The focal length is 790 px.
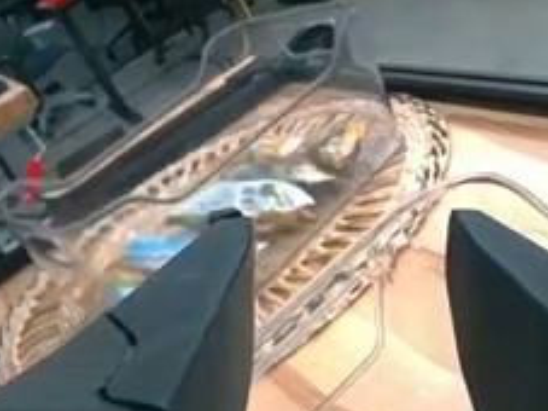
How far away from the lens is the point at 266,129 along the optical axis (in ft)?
2.447

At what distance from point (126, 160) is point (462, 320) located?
2.398 feet

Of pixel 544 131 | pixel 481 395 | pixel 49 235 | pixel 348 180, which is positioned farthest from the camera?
pixel 49 235

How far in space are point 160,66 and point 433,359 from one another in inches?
191.71

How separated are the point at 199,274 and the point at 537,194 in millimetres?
382

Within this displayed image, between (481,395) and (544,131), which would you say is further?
(544,131)

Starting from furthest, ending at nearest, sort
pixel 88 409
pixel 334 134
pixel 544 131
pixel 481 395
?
pixel 334 134 > pixel 544 131 > pixel 481 395 > pixel 88 409

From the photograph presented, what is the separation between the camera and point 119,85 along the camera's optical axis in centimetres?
495.4

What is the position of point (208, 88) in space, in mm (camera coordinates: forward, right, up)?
(897, -74, 135)

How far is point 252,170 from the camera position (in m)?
0.673

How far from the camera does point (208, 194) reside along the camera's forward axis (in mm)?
586

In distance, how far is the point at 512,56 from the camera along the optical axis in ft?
9.247

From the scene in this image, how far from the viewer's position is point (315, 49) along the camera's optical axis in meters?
0.810

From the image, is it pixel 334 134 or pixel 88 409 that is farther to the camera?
pixel 334 134

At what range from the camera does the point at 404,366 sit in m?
0.379

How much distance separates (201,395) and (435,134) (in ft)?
1.637

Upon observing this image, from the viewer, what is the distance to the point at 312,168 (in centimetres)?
60.5

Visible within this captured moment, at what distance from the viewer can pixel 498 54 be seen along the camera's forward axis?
290.2 cm

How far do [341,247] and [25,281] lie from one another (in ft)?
1.177

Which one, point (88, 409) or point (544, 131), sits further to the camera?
point (544, 131)

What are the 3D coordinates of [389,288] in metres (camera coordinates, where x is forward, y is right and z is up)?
(0.433, 0.063, -0.044)

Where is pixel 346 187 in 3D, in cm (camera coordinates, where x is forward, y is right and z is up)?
(55.0, 5.1, 1.4)

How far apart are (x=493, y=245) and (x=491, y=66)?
2.914 metres
